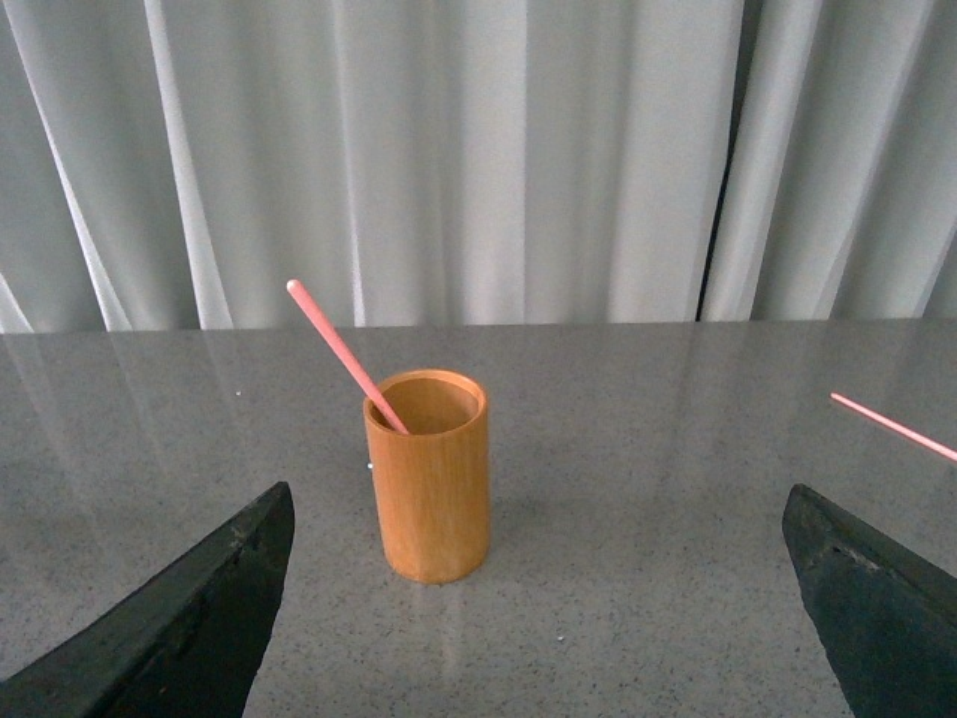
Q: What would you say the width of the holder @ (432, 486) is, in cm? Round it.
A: 7 cm
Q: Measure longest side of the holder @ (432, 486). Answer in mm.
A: 145 mm
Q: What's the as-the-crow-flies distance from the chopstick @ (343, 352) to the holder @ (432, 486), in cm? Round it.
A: 10 cm
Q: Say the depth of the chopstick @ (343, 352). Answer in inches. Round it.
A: 14 in
